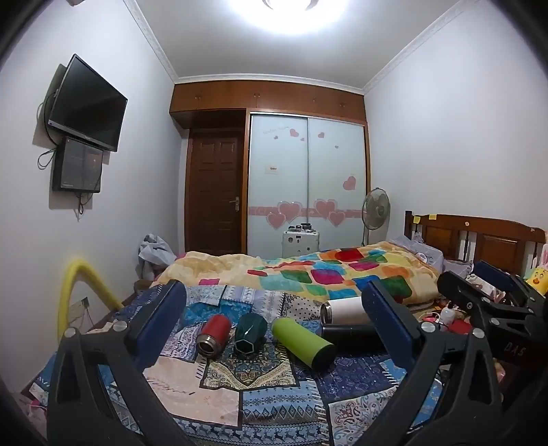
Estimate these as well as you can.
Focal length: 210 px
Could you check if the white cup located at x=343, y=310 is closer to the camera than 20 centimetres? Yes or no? No.
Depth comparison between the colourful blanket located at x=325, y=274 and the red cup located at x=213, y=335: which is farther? The colourful blanket.
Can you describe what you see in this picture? Your black gripper is in front of several coloured cups lying on a patterned patchwork fabric, in a bedroom with a wardrobe, a door and a wall-mounted screen.
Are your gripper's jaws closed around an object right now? No, the jaws are open and empty.
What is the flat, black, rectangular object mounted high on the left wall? A television screen
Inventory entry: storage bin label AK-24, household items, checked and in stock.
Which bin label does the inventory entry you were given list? AK-24
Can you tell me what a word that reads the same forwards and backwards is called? A palindrome
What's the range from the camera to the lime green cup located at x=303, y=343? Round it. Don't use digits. Thirty-six centimetres.
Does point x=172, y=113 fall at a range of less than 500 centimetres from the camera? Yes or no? Yes.
